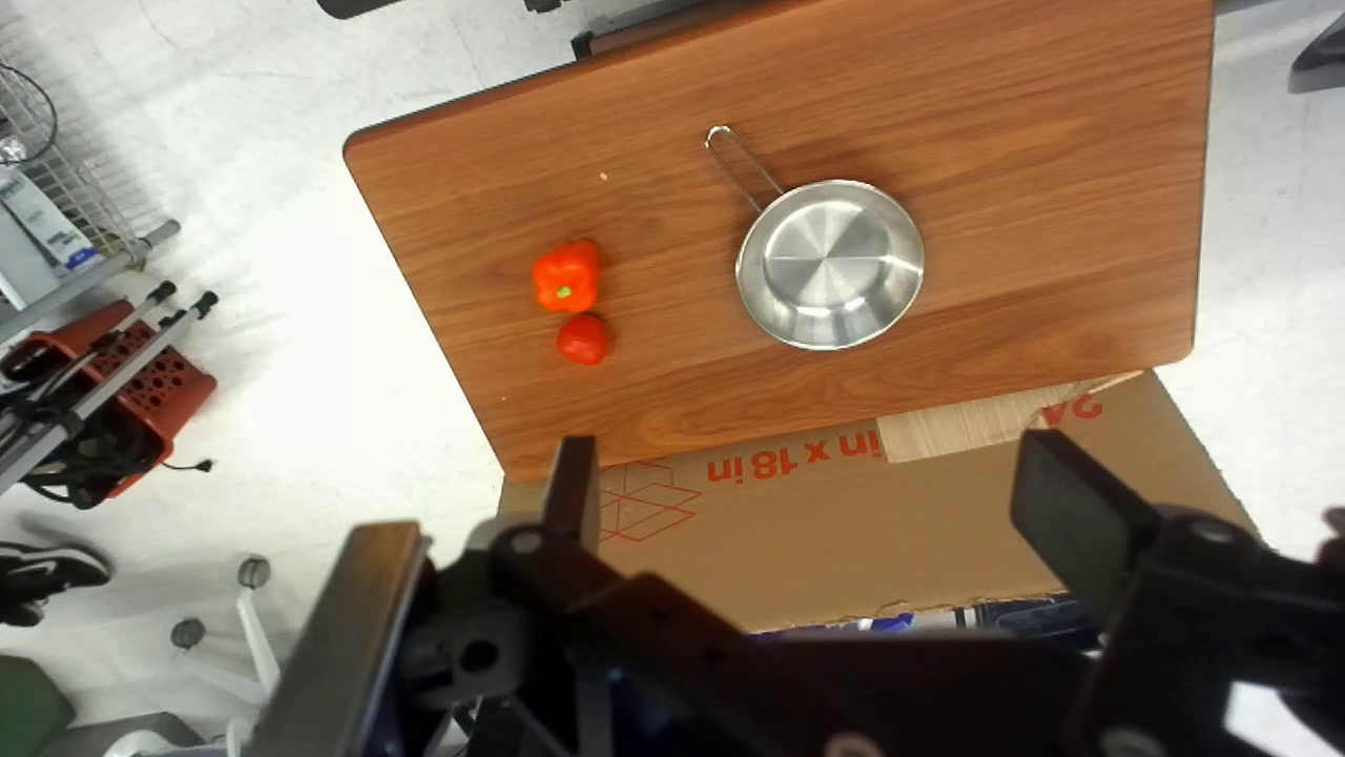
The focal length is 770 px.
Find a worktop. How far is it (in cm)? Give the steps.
Position in the image: (999, 158)
Endpoints: (407, 282), (1206, 138)
Size in pixels = √((1206 - 407)² + (282 - 138)²) = 812 px
Actual size ≈ 59.5 cm
Distance from the camera = focal length · actual size / size in pixels = 770 · 59.5 / 812 = 56.4 cm
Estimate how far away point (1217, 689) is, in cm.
7.8
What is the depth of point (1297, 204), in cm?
130.2
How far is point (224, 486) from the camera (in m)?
1.806
